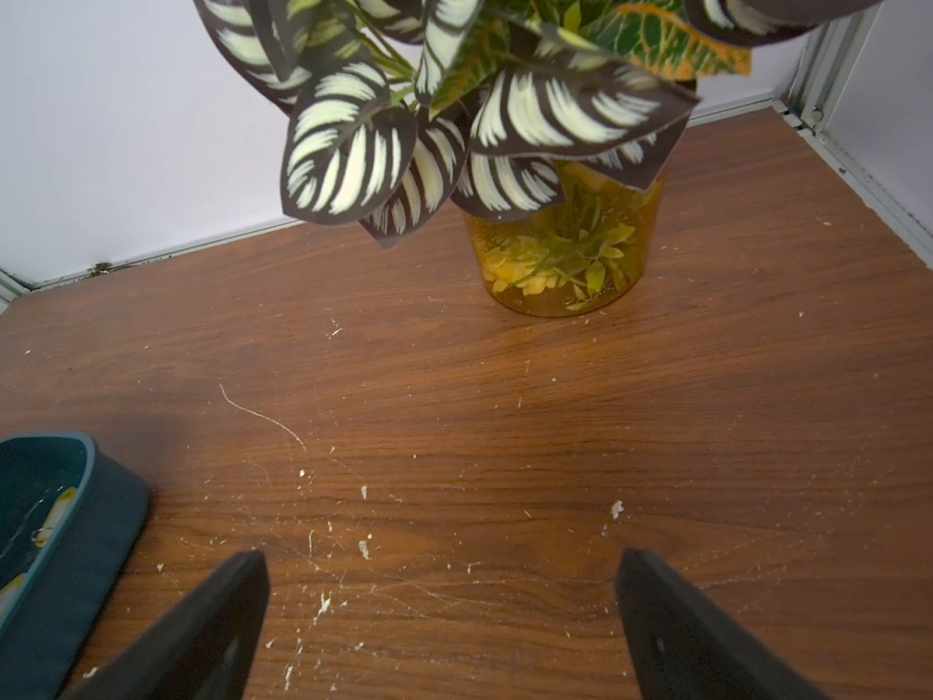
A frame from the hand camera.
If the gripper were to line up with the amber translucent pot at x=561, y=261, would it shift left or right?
right

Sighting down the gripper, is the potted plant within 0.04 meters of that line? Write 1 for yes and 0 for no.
0

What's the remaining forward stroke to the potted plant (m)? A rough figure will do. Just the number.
0.07

